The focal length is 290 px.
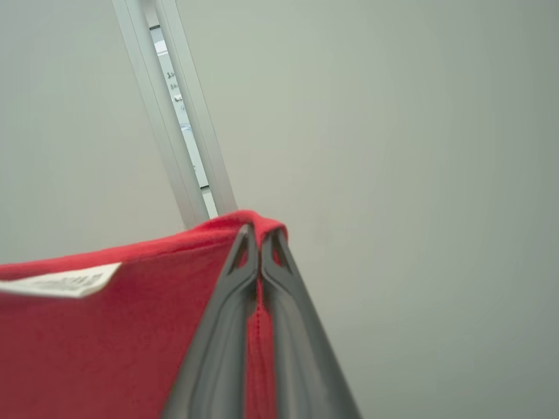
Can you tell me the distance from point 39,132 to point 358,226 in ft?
1.578

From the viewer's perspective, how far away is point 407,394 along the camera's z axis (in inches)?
18.21

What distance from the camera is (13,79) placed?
35.8 cm

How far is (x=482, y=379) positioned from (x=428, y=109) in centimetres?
41.8

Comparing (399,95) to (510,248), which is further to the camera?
(510,248)

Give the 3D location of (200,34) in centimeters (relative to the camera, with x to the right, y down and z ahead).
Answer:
(-10.6, -23.4, 37.1)

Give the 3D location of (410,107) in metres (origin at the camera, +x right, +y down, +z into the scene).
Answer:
(0.176, -0.138, 0.404)

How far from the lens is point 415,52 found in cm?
39.0

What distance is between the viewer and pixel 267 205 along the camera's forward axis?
0.416 m

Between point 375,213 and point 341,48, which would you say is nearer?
point 341,48

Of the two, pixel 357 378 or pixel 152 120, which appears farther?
pixel 357 378

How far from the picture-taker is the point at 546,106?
40.6 centimetres

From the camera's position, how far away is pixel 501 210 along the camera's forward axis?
43.3 centimetres

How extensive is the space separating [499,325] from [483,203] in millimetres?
188

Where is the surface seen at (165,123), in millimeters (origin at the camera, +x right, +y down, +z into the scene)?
(-158, -120, 385)

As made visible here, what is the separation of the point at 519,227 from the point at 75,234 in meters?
0.651

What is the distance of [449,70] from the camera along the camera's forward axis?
39.6 cm

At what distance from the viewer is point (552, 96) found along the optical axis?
1.325 feet

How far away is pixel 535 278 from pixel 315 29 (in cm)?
47.9

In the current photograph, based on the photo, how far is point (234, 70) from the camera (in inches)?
15.04

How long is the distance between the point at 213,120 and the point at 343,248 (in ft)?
0.852
